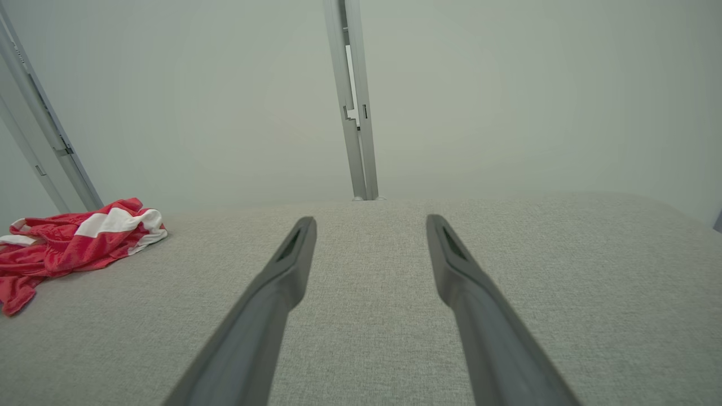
depth of the spot at x=365, y=257
A: 34 cm B: 19 cm C: 11 cm
A: 34 cm
Looking at this photo, is the spot at x=257, y=227 or the spot at x=376, y=389 farther from where the picture was taken?
A: the spot at x=376, y=389 B: the spot at x=257, y=227
B: the spot at x=257, y=227
What's the depth of the spot at x=316, y=17 in this frame?
A: 15 cm B: 32 cm C: 138 cm D: 66 cm
D: 66 cm
Looking at this photo, what's the depth of the spot at x=293, y=76?
A: 126 cm B: 73 cm C: 219 cm D: 379 cm
B: 73 cm
From the camera's point of view, which is nearer: the spot at x=488, y=301 or the spot at x=447, y=385?
A: the spot at x=488, y=301 B: the spot at x=447, y=385
A: the spot at x=488, y=301
